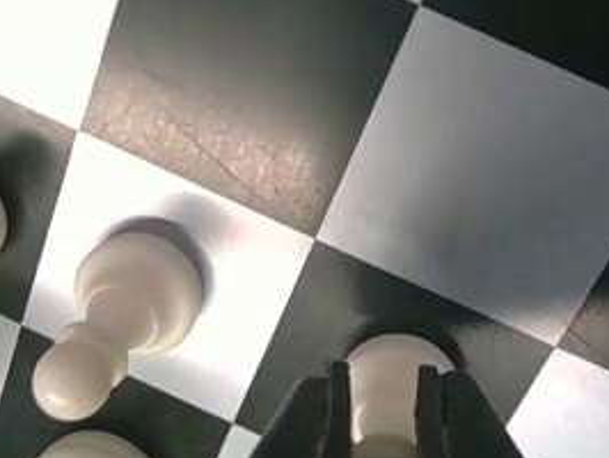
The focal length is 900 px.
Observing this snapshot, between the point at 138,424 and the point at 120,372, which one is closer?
the point at 120,372

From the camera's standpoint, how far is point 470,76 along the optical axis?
3.74 inches

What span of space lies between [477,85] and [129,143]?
4.2cm

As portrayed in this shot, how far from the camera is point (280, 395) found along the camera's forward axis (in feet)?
0.397

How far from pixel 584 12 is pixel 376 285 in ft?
0.134

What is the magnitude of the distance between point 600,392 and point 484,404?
0.034m

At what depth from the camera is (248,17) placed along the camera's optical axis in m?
0.098

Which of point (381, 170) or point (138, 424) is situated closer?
point (381, 170)

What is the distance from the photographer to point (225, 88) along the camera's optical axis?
102 millimetres

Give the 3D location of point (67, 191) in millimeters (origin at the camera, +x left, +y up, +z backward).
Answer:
(29, 5, -114)

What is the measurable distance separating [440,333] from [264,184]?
2.8 centimetres

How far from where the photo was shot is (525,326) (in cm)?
10.8

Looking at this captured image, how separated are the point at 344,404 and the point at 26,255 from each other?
5.3cm

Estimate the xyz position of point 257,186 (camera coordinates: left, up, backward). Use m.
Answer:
(0.005, 0.005, -0.107)

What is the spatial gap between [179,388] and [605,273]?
2.27 inches

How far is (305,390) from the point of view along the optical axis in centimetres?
8.7

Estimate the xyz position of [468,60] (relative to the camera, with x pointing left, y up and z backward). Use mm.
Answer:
(-18, 18, -94)

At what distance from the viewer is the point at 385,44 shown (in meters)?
0.096

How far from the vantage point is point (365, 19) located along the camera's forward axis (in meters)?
0.095

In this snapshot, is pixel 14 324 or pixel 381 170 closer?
pixel 381 170

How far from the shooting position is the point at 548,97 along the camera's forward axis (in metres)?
0.094
